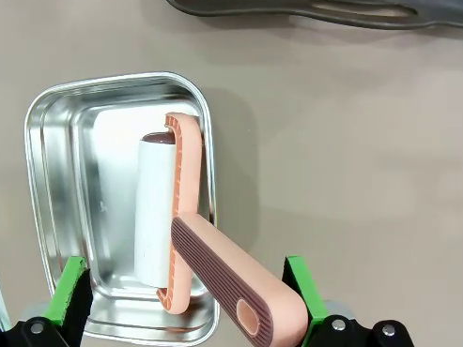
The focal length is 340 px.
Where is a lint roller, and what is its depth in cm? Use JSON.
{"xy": [157, 146], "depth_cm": 20.6}
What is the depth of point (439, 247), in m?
0.227
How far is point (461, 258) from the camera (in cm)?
22.4
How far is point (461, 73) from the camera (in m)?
0.200
